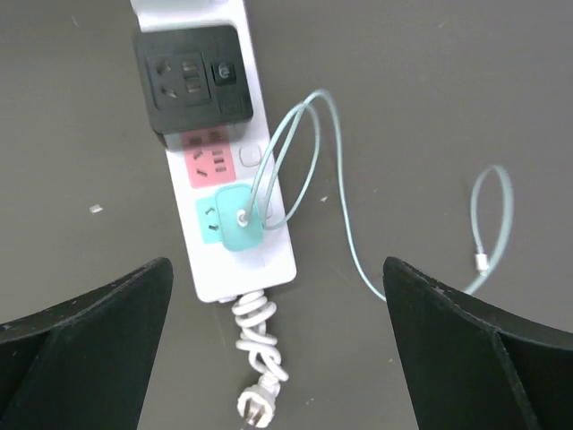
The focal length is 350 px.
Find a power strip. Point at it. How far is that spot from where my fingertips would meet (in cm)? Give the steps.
Where the fingertips would meet: pixel (277, 265), depth ≈ 14.9 cm
Power strip: pixel (213, 161), depth ≈ 25.9 cm
Ahead = object depth − fingertip depth = 25.9 − 14.9 = 11.0 cm
Right of the fingertips ≈ -5.0 cm
Down from the fingertips ≈ -6.2 cm
Straight-line distance = √(ahead² + right² + down²) = √(11.0² + (-5.0)² + (-6.2)²) = 13.6 cm
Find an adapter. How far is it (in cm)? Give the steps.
Position in the image: (192, 67)
Edge pixels: (142, 86), (243, 68)
Size in the image = √((243 − 142)² + (86 − 68)²) = 103 px
Real size ≈ 5.8 cm
Depth = focal length × real size / size in the image = 350 × 5.8 / 103 = 19.7 cm
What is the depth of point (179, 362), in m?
0.28
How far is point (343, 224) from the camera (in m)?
0.32
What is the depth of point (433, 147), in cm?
34.3
